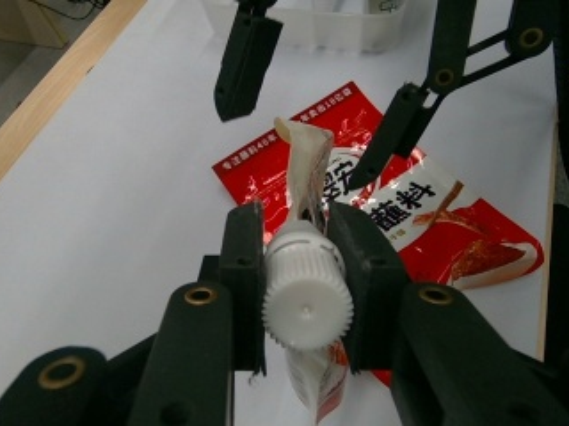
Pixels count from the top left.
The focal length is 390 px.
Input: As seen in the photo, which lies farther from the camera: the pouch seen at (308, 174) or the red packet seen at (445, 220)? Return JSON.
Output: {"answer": "red packet"}
